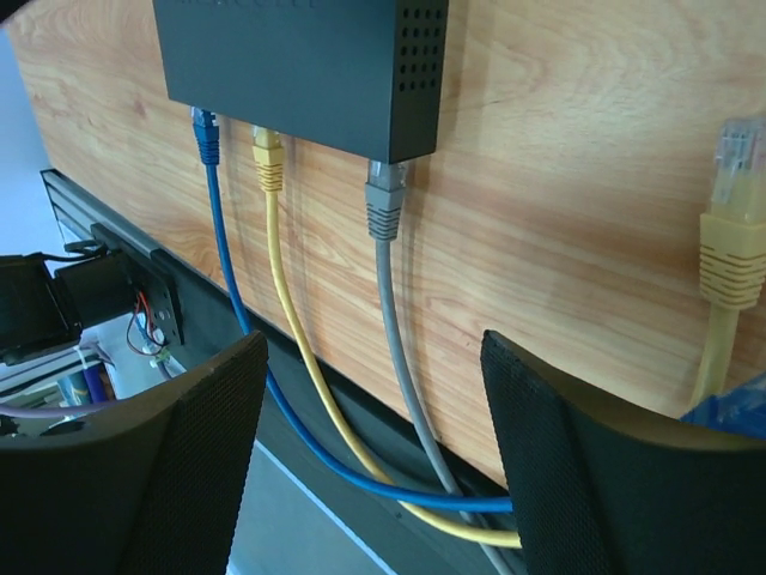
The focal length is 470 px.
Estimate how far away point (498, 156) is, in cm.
15.0
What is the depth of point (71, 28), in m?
0.38
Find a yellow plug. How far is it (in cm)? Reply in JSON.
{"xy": [733, 227], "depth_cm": 10.4}
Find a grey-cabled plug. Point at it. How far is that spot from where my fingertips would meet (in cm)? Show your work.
Where the fingertips would meet: pixel (374, 349), depth ~ 14.9 cm
Grey-cabled plug: pixel (387, 179), depth ~ 16.7 cm
Ahead = object depth - fingertip depth = 16.7 - 14.9 = 1.8 cm
Right of the fingertips ~ 0.4 cm
Down from the fingertips ~ -5.8 cm
Total distance = sqrt(ahead**2 + right**2 + down**2) = sqrt(1.8**2 + 0.4**2 + (-5.8)**2) = 6.1 cm
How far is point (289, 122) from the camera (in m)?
0.18
